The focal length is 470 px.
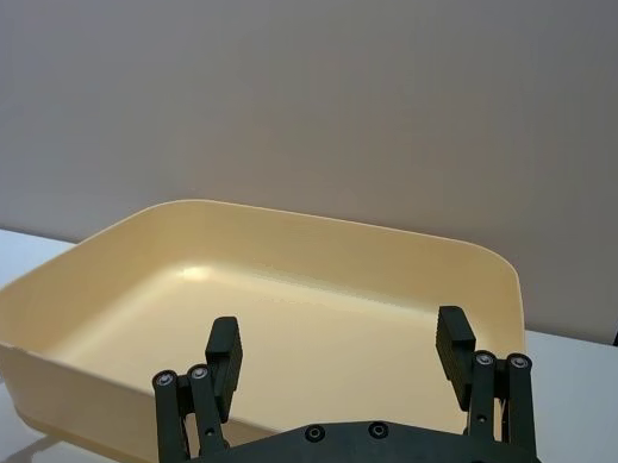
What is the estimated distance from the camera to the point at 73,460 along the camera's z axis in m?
0.31

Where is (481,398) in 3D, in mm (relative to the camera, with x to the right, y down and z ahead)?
(52, 50, 139)

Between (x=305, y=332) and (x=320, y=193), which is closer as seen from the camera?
(x=305, y=332)

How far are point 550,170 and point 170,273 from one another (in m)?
0.39

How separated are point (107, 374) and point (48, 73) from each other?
0.33 m

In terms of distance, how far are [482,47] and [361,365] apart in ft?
0.91

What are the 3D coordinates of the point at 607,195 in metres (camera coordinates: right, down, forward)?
(0.250, -0.030, 0.377)

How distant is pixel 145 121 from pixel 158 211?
0.307ft

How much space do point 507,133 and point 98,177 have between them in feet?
1.43

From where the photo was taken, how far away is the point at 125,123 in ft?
1.63

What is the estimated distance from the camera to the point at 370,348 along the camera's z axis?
0.41 m

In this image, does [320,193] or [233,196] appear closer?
[320,193]

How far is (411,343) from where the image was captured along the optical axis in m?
0.42

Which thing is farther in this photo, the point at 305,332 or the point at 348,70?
the point at 305,332

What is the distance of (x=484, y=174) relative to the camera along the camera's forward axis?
40.3cm

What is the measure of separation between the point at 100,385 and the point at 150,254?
0.24m

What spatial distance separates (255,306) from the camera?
0.47 m

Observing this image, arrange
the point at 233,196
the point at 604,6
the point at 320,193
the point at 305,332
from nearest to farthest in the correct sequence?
the point at 604,6 → the point at 305,332 → the point at 320,193 → the point at 233,196

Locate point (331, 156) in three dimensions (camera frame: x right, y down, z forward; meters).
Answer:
(0.022, -0.071, 0.442)

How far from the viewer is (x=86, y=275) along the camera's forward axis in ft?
1.38

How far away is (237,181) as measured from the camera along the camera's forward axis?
48.5cm

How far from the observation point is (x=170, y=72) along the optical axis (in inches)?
18.00

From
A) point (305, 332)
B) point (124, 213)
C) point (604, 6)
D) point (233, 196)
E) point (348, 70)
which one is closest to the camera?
point (604, 6)
